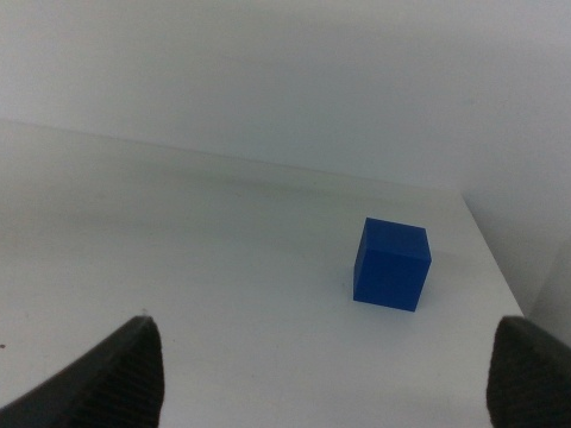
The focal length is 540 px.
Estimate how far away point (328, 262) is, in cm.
47.9
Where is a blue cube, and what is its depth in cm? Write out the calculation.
Position in the image: (393, 264)
Endpoints: (384, 305), (401, 224)
Apparent size = √((401 - 384)² + (305 - 224)²) = 83 px
Actual size ≈ 6.6 cm
Depth = focal length × actual size / apparent size = 540 × 6.6 / 83 = 42.9 cm
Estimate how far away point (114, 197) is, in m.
0.508
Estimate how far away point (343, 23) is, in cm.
57.1
